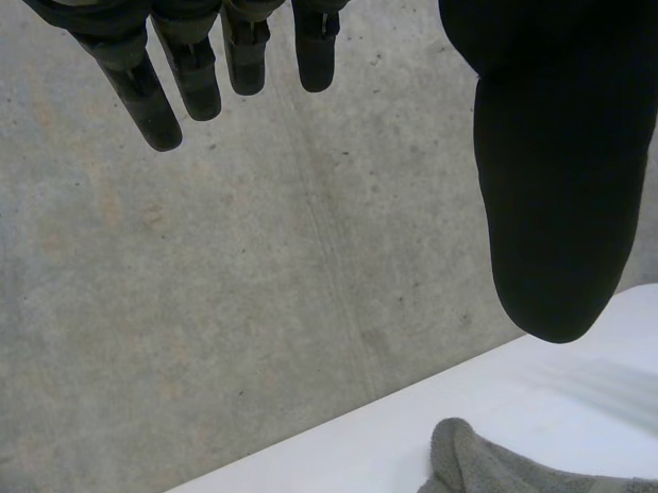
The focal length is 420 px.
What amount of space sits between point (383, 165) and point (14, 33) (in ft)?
1.892

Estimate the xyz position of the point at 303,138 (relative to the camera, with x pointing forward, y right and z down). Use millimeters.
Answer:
(697, -42, -180)

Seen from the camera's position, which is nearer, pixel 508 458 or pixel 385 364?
pixel 508 458

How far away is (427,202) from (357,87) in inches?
9.30

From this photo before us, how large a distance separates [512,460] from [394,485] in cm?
15.6

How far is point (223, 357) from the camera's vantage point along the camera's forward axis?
663 mm

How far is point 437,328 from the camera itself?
76.0cm

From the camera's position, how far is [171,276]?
0.642m

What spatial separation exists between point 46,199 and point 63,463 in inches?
15.21

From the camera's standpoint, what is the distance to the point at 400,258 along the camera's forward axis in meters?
0.741

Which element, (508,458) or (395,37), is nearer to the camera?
(508,458)

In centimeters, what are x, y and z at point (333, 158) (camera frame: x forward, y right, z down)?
(71.0, 0.7, -14.9)

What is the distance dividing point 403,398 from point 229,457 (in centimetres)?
30.1

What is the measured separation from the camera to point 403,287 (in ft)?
2.437

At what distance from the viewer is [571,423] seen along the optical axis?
1.794 ft

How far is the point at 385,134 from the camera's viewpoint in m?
0.734

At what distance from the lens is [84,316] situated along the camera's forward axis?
2.005 ft

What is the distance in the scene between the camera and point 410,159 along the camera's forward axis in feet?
2.449

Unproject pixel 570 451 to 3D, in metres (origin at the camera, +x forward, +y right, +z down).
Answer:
(0.501, 0.296, 0.251)

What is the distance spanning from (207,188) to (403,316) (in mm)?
397

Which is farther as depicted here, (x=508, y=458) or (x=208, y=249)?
(x=208, y=249)
